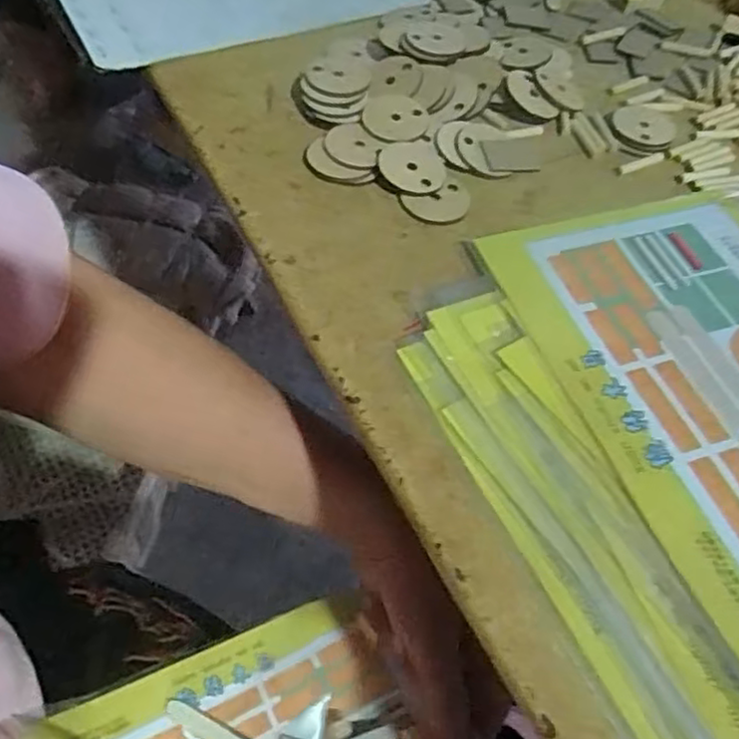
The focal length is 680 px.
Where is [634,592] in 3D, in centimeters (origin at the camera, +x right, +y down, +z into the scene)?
(8.8, 7.3, 22.5)

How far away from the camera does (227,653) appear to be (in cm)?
37.4

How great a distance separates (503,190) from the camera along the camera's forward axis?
1.126 ft

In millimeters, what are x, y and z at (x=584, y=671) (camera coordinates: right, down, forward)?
(67, 95, 214)

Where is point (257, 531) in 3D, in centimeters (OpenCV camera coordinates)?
(-17.2, 24.9, 104.7)

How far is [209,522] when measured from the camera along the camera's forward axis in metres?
1.047

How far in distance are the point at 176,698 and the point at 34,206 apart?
0.824 feet

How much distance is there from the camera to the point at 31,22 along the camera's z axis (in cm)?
139.8

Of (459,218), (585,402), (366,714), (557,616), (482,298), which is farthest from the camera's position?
(366,714)

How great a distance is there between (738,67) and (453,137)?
0.201 m

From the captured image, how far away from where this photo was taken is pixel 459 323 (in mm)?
283

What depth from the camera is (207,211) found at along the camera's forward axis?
101.3 centimetres

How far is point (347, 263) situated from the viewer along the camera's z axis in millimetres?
307

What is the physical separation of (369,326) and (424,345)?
0.083 ft

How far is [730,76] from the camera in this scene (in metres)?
0.409

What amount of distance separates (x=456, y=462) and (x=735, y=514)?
0.323 ft

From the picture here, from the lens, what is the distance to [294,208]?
0.326m

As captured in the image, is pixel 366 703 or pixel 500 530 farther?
pixel 366 703

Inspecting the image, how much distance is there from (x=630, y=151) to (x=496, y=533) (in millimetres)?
239

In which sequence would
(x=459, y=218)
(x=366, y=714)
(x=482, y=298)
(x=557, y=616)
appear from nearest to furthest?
(x=557, y=616)
(x=482, y=298)
(x=459, y=218)
(x=366, y=714)

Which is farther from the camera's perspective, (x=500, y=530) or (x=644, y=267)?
(x=644, y=267)

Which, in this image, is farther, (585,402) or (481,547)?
(585,402)

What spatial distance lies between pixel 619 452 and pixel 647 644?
6.6 cm
